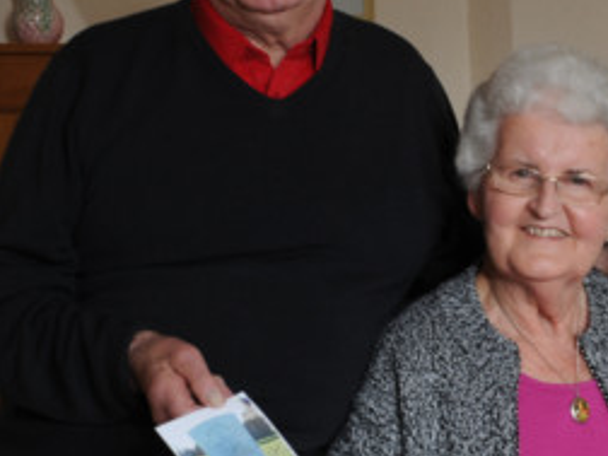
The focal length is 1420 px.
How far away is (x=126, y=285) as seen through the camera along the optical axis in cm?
188

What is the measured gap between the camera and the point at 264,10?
1899 millimetres

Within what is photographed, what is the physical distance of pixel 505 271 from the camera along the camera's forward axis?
1.78 m

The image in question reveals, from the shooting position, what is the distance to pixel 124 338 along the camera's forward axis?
1.71 meters

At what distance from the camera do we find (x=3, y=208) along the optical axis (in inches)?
74.5

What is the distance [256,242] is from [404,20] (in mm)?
1740

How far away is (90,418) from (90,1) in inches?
60.6

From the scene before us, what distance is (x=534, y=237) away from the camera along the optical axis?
5.74 feet

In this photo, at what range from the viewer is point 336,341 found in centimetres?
185

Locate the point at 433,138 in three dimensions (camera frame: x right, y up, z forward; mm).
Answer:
(187, 130, 2048)

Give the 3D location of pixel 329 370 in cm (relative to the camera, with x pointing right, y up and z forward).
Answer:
(3, -18, 184)

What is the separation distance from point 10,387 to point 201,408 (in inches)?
14.9

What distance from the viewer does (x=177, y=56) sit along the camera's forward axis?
196 cm

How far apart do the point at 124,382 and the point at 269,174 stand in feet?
1.20

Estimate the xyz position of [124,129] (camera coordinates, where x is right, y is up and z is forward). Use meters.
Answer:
(-0.24, 0.13, 1.90)

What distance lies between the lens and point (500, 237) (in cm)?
177

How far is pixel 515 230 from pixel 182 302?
17.4 inches

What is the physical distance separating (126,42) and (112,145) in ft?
0.55
